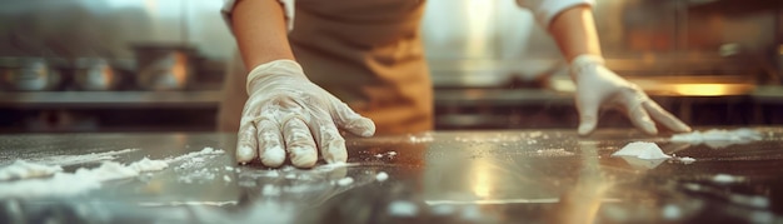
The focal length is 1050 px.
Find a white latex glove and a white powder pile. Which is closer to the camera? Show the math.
White latex glove: at (294, 119), depth ≈ 125.1 cm
White powder pile: at (718, 135), depth ≈ 152.3 cm
Compare the depths: 125.1 < 152.3
Closer: white latex glove
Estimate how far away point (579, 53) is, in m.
1.693
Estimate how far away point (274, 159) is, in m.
1.167
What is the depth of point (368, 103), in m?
1.884
